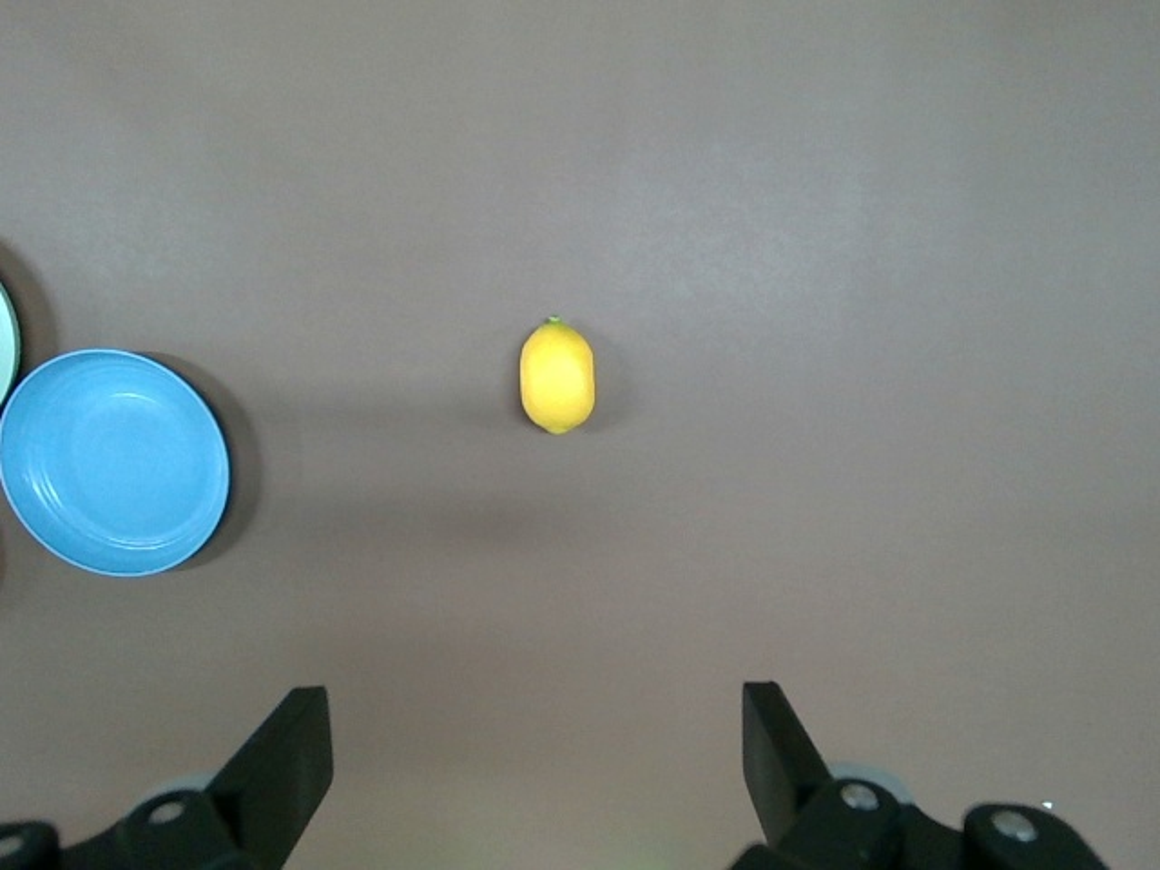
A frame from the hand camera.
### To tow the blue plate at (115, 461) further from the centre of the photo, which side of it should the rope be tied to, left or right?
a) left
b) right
a

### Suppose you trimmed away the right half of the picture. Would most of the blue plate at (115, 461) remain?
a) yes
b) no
a

